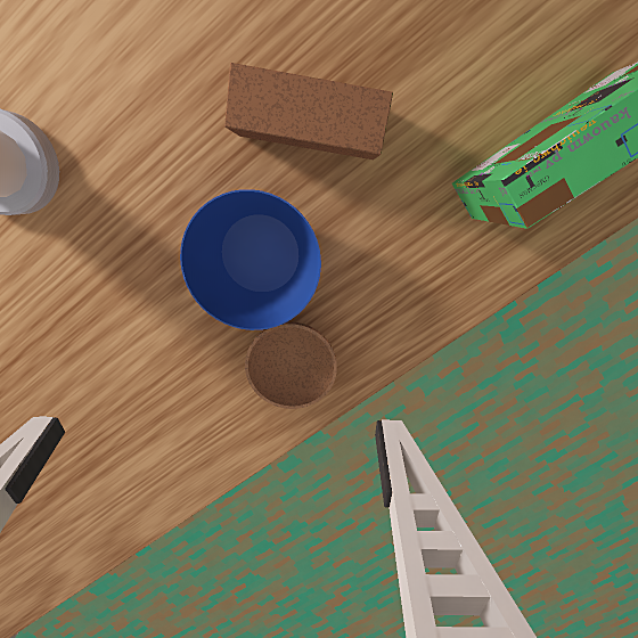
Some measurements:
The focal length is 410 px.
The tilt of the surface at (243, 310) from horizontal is 67 degrees.
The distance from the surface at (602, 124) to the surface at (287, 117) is 21.0 centimetres.
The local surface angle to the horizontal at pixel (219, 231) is 55 degrees.
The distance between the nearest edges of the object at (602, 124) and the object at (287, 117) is 7.5 centimetres.
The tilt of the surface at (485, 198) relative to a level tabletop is 90 degrees.
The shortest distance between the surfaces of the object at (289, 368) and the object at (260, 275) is 1.2 centimetres.
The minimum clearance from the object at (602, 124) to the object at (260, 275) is 12.9 centimetres.
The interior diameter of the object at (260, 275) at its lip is 11.5 centimetres.
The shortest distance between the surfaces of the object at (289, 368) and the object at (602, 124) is 17.5 centimetres.
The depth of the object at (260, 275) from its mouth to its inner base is 5.1 centimetres.
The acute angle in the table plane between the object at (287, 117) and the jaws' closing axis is 9 degrees.
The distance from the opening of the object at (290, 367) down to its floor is 2.8 centimetres.
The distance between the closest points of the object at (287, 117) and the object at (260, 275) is 4.2 centimetres.
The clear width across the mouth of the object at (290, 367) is 8.3 centimetres.
